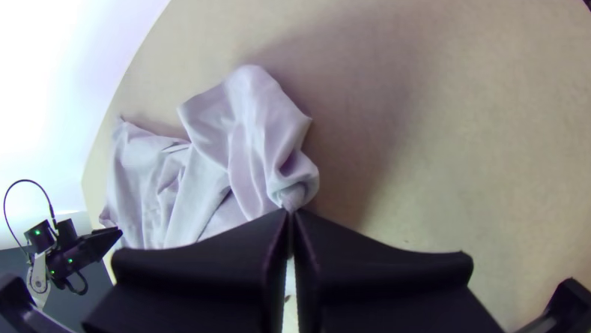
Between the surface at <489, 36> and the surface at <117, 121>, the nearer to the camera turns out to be the surface at <489, 36>.
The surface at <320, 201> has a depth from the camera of 9 inches.
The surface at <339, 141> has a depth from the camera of 9 inches.
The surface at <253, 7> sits 10 inches from the camera.
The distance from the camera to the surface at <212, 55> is 11 inches.
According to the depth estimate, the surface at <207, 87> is 12 inches from the camera.
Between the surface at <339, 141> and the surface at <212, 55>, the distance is 8 inches.
